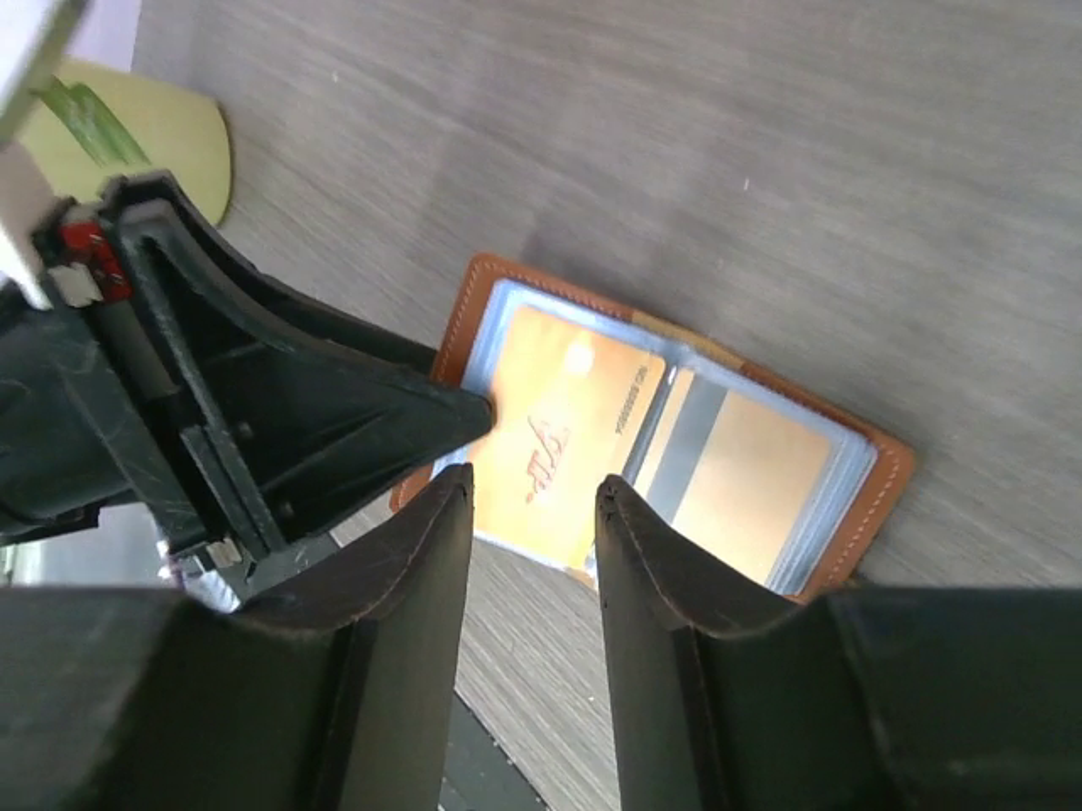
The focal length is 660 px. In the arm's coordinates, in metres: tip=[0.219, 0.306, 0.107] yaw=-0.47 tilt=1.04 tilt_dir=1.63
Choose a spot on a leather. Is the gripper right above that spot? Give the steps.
Leather: pixel (885, 485)
Going straight down, the gripper lands at: (702, 455)
Gap right in the image ≈ 0.053 m
Gap up in the image ≈ -0.005 m
Image right, in the arm's axes = (cos(yaw), sin(yaw)) = (cos(-0.47), sin(-0.47)) = (0.892, -0.453)
Image up, in the arm's axes = (-sin(yaw), cos(yaw)) = (0.453, 0.892)
Move = gap right · image right + gap up · image up = 0.053 · (0.892, -0.453) + (-0.005) · (0.453, 0.892) = (0.045, -0.028) m
New position = tip + move = (0.219, 0.306) + (0.045, -0.028) = (0.264, 0.278) m
Length of the move = √(0.045² + (-0.028)²) = 0.053 m
Lined up (within 0.02 m)? 0.053 ≥ 0.02, so no
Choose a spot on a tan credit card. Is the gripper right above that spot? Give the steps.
Tan credit card: pixel (572, 389)
Going straight down, the gripper lands at: (702, 455)
Gap right in the image ≈ -0.043 m
Gap up in the image ≈ 0.021 m
Image right, in the arm's axes = (cos(yaw), sin(yaw)) = (cos(-0.47), sin(-0.47)) = (0.892, -0.453)
Image up, in the arm's axes = (-sin(yaw), cos(yaw)) = (0.453, 0.892)
Move = gap right · image right + gap up · image up = -0.043 · (0.892, -0.453) + 0.021 · (0.453, 0.892) = (-0.029, 0.038) m
New position = tip + move = (0.219, 0.306) + (-0.029, 0.038) = (0.190, 0.344) m
Length of the move = √((-0.029)² + 0.038²) = 0.048 m
Lined up (within 0.02 m)? 0.048 ≥ 0.02, so no
